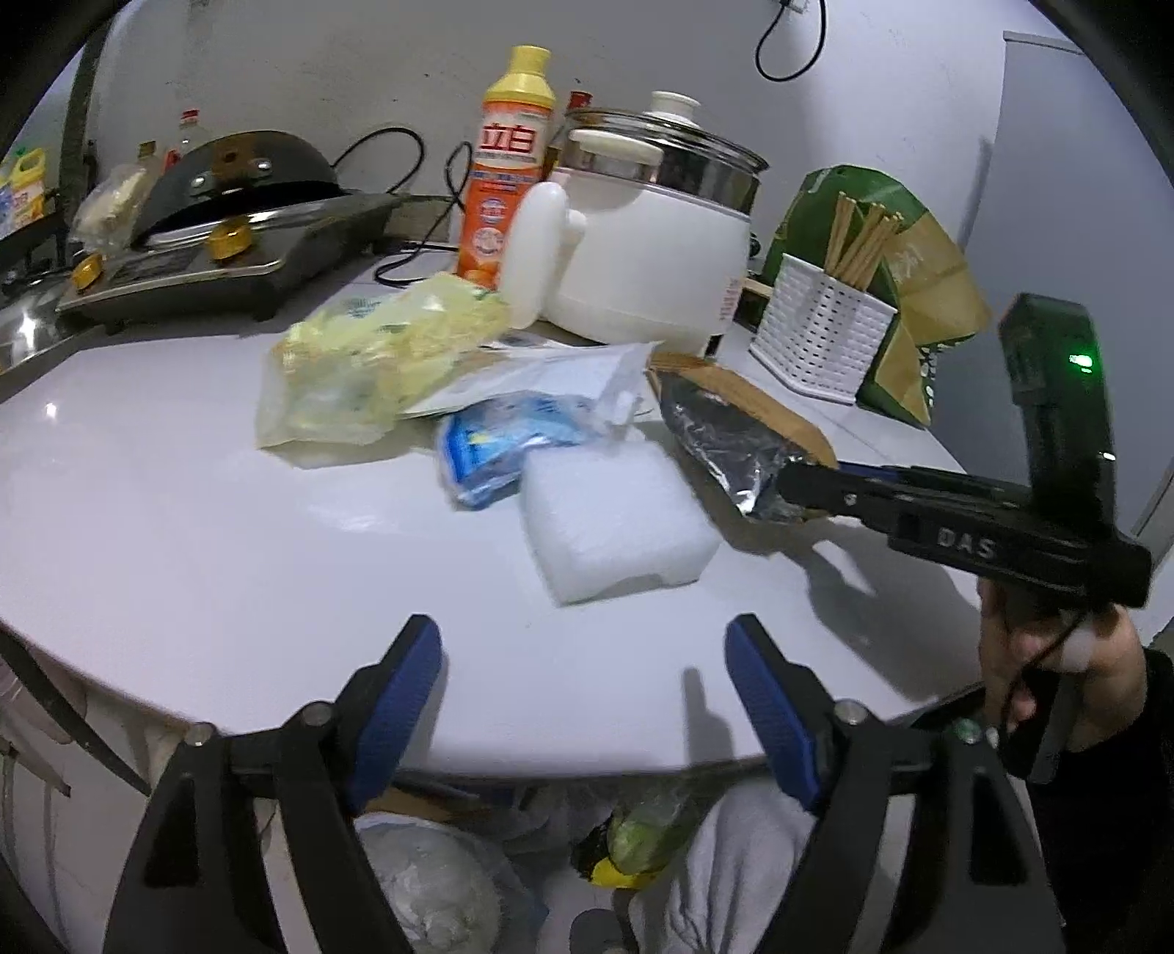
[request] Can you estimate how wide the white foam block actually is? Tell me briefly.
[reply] Roughly 6.7 centimetres.
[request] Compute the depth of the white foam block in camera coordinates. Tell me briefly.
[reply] Its depth is about 16.1 centimetres.
